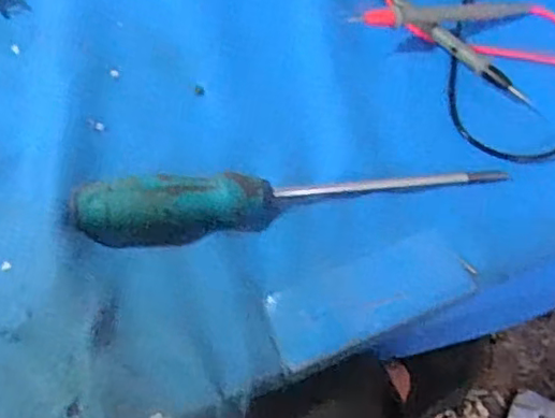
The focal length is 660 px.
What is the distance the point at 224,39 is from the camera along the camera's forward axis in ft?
1.432

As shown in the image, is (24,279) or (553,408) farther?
(553,408)

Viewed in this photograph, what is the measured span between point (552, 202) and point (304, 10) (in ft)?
0.674

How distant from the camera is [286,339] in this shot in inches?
13.54

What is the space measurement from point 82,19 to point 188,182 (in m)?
0.168

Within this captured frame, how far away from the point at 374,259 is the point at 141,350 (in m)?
0.135

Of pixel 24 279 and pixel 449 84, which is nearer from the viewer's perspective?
pixel 24 279

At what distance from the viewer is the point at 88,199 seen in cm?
34.4

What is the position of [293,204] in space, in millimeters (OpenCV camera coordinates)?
(9, -2, 377)

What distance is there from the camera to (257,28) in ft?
1.448

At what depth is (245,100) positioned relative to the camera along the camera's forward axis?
414mm

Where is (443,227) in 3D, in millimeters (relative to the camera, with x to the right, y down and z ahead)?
(96, 10, 378)

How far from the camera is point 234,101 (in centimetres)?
41.4

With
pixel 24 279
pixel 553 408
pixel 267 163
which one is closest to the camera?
pixel 24 279

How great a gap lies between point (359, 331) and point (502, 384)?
710mm

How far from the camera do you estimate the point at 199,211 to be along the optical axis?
0.355 metres

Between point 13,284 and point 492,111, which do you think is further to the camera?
point 492,111

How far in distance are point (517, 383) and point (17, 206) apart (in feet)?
2.707

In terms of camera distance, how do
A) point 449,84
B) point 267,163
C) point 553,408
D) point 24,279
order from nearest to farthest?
point 24,279 → point 267,163 → point 449,84 → point 553,408

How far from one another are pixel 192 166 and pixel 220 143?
0.078 feet

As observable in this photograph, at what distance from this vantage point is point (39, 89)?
41.0 cm

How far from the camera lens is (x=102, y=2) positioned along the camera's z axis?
1.482ft

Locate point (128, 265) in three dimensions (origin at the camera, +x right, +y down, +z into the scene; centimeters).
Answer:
(-8.1, 3.1, 35.4)
